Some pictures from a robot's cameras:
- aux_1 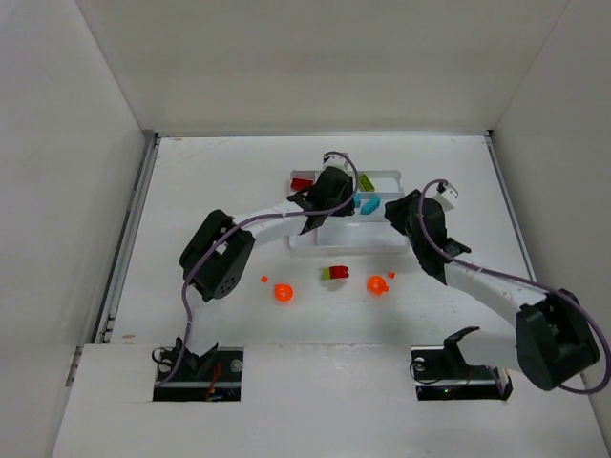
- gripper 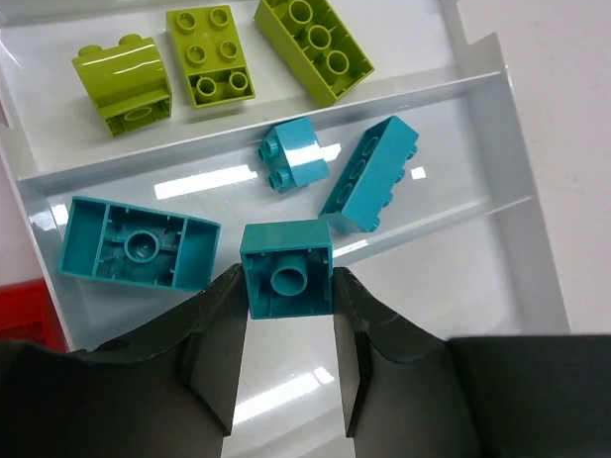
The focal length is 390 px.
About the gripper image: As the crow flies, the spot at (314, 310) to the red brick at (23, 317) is 4.8in.
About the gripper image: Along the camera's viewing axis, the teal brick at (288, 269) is 6.1in out.
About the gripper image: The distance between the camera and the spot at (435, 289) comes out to 9.9in.
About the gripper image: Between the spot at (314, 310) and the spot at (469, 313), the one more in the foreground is the spot at (314, 310).
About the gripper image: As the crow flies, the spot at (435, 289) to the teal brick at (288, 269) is 5.4in.
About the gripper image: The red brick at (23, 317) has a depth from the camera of 6.4in.
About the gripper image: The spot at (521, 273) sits 10.4in from the camera.
